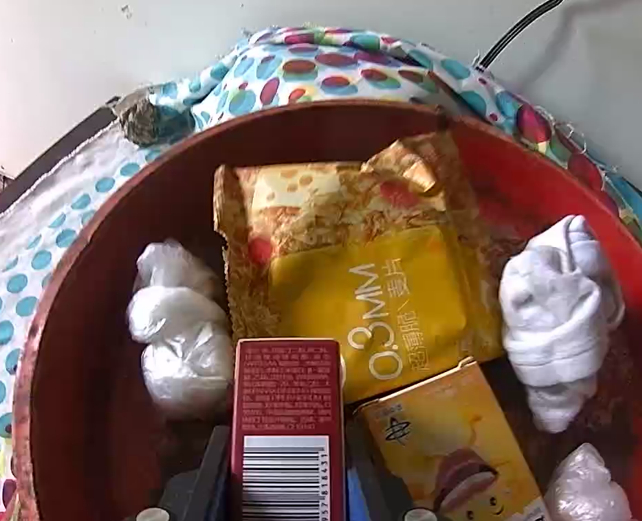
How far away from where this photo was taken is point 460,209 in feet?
0.622

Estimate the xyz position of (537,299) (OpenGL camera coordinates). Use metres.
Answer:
(0.080, -0.012, -0.140)

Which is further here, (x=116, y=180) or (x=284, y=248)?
(x=116, y=180)

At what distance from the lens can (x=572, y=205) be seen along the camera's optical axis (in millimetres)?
217

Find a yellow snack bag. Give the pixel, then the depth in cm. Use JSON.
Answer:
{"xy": [361, 264], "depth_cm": 15.6}

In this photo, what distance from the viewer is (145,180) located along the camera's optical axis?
0.536 feet

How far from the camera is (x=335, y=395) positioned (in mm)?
105

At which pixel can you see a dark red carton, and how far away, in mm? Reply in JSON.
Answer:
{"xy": [289, 449], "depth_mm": 95}

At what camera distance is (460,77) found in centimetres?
26.9

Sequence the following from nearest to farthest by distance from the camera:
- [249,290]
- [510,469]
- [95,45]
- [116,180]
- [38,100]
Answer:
1. [510,469]
2. [249,290]
3. [116,180]
4. [95,45]
5. [38,100]

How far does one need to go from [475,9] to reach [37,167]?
18.76 inches

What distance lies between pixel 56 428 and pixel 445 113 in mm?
238

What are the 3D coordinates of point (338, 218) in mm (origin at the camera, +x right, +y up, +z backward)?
(7, 16, -161)

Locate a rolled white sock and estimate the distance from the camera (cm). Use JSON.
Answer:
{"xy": [557, 318], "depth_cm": 13.6}

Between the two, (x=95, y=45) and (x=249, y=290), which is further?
(x=95, y=45)

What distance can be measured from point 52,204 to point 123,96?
21.4 centimetres

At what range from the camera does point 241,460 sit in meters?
0.093

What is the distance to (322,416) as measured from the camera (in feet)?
0.333

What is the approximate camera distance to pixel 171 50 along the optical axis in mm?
426

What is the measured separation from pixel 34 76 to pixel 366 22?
1.827 ft
